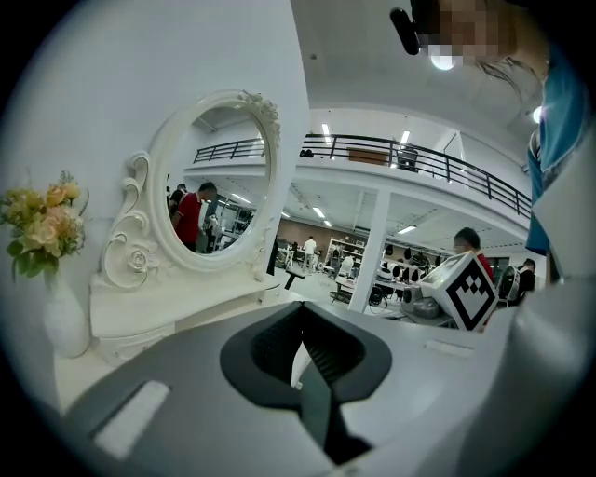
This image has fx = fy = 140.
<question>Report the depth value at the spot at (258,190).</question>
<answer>about 66.4 cm</answer>
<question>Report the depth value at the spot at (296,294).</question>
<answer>about 82.4 cm</answer>
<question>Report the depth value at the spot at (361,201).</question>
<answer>about 341.3 cm</answer>
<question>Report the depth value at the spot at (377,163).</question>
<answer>about 249.8 cm</answer>
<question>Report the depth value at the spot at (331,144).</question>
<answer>about 293.7 cm</answer>
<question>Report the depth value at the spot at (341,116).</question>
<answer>about 363.6 cm</answer>
